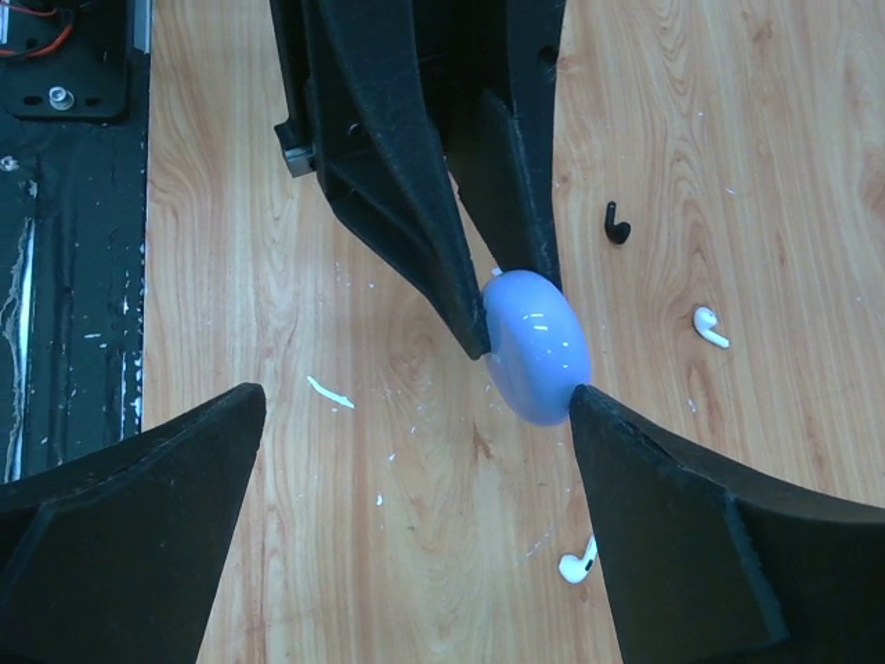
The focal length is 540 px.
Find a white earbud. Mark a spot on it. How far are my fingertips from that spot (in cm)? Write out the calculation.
Where the fingertips would meet: pixel (415, 399), depth ~ 14.9 cm
White earbud: pixel (705, 318), depth ~ 36.8 cm
Ahead = object depth - fingertip depth = 36.8 - 14.9 = 21.9 cm
Right of the fingertips ~ 19.1 cm
Down from the fingertips ~ -2.6 cm
Straight-line distance = sqrt(ahead**2 + right**2 + down**2) = sqrt(21.9**2 + 19.1**2 + (-2.6)**2) = 29.2 cm
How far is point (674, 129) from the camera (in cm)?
40.2
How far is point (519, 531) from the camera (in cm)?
33.4
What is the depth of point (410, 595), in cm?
31.9
